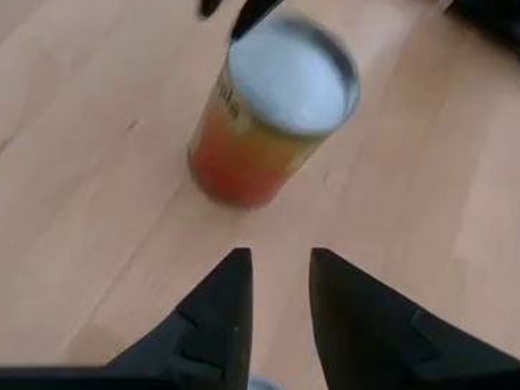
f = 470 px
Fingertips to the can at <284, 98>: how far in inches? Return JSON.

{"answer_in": 4.8}

